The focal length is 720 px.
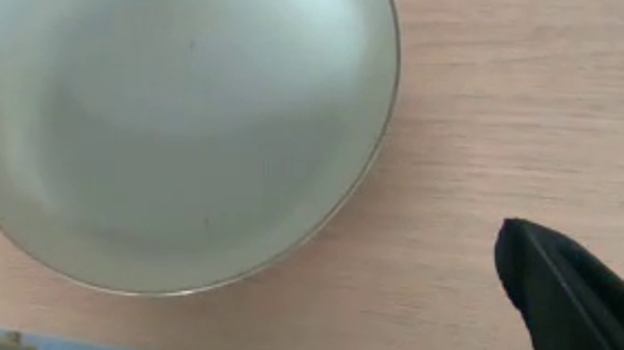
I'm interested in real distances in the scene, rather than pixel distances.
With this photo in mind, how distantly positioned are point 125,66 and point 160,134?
3.4 cm

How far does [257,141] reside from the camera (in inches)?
10.28

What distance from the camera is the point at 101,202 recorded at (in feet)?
0.836

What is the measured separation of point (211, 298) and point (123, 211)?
0.047m

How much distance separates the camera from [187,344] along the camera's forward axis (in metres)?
0.233

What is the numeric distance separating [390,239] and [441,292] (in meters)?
0.023

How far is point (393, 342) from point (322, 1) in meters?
0.123

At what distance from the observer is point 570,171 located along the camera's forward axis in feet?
0.815

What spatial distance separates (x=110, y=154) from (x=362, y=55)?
0.097 m

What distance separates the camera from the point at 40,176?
258mm

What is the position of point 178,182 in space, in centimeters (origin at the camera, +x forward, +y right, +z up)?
(25.7, -4.8, -0.3)

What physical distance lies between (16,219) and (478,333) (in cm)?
15.6

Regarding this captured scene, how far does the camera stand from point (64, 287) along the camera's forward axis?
244 mm

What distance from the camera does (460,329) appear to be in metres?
0.230

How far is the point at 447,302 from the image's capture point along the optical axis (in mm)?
233

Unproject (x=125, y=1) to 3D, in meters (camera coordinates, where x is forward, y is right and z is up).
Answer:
(0.291, -0.075, 0.070)

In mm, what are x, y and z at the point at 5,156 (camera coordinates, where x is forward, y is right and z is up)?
(254, -113, 8)

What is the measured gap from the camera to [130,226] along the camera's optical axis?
0.250 metres
